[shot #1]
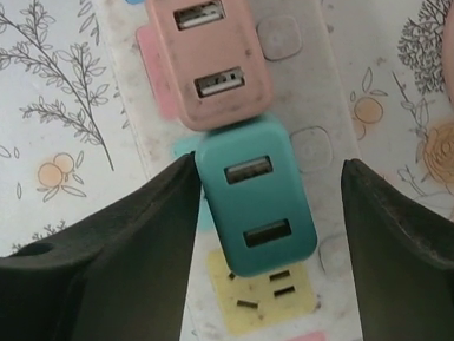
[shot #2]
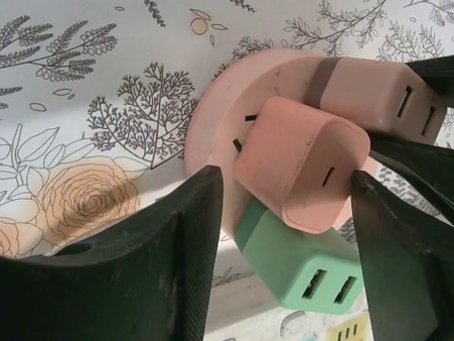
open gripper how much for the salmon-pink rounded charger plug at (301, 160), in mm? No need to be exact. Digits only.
46
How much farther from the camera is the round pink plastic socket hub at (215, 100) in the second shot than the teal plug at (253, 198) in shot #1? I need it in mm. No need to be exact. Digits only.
49
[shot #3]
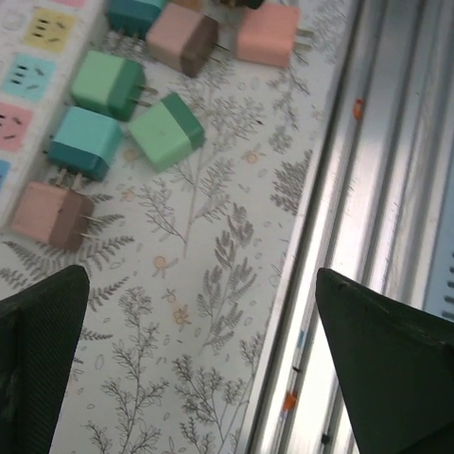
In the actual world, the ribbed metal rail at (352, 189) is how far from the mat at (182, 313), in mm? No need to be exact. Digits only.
158
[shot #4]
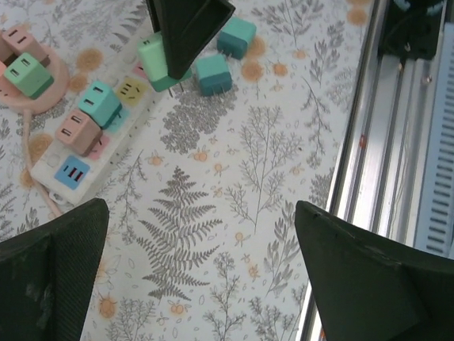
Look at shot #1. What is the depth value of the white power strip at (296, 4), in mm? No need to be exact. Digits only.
166
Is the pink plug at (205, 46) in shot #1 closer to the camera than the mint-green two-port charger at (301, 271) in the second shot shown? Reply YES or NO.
YES.
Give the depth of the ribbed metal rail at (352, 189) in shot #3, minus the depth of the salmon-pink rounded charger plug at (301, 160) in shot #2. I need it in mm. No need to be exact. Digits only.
145
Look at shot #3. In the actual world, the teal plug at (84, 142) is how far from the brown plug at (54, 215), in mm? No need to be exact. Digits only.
58
